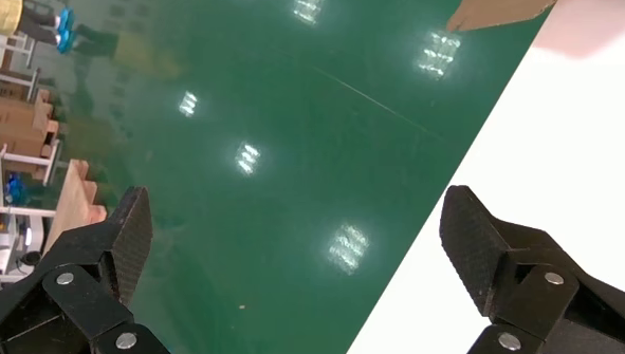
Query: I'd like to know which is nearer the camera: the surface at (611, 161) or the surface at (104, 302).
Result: the surface at (104, 302)
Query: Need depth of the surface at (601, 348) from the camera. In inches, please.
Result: 4.1 inches
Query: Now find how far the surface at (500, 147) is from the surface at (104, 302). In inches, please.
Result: 12.3 inches
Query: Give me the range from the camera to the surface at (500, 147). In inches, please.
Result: 13.5 inches
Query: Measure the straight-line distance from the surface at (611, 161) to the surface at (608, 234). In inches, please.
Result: 1.7 inches
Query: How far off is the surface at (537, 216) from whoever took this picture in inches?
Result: 12.6 inches
